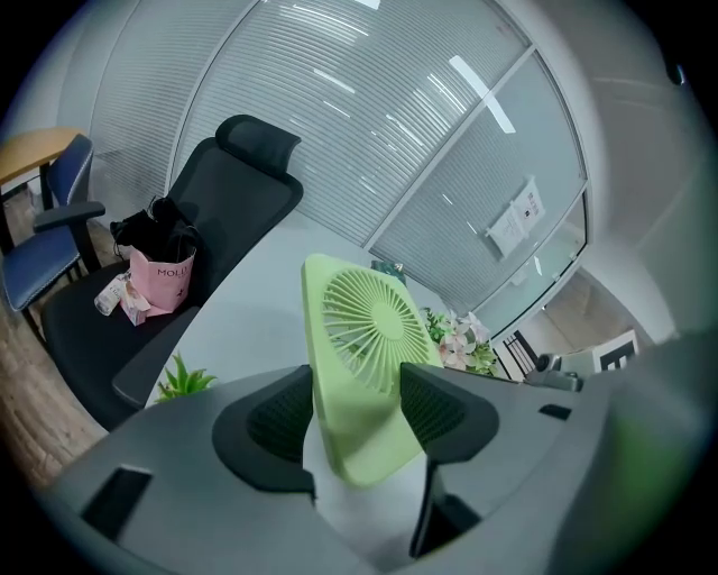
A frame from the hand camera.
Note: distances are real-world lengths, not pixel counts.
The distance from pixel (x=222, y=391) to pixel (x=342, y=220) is 31.1 inches.
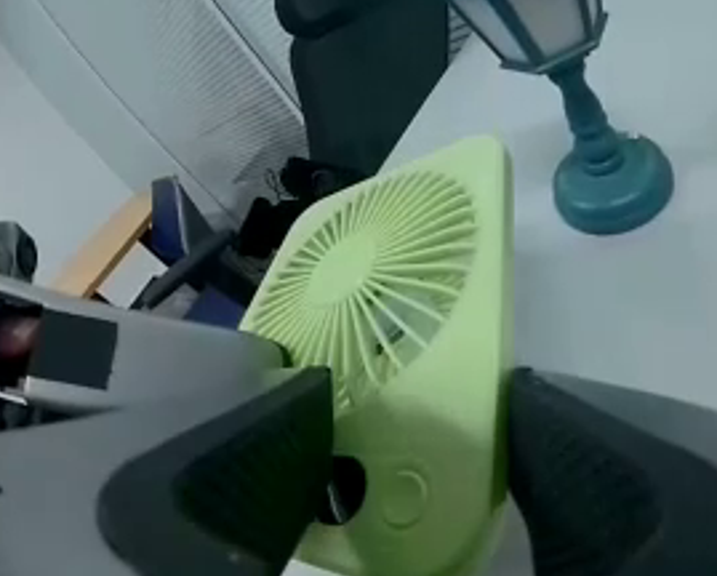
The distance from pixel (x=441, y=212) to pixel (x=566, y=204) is 5.2 inches.
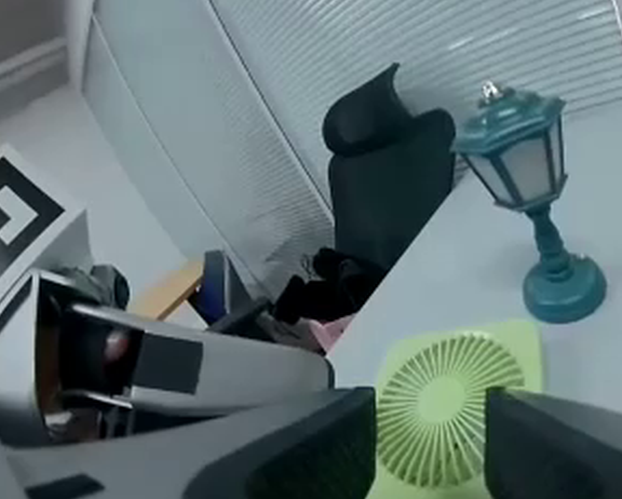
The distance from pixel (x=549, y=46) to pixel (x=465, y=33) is 7.5 inches.
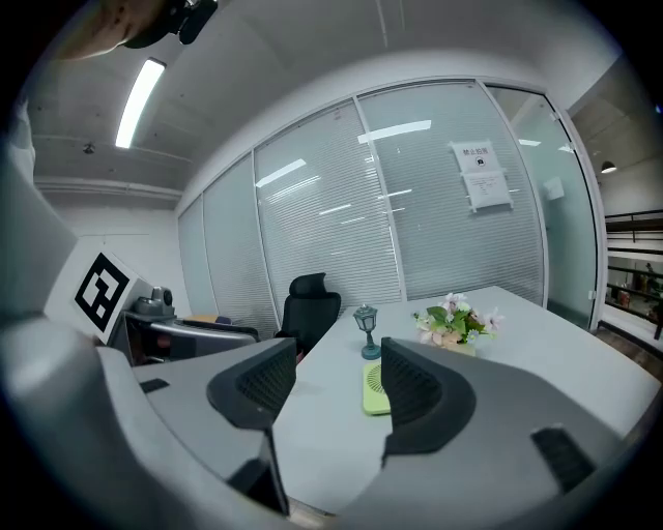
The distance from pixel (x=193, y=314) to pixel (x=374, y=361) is 123.1 inches.
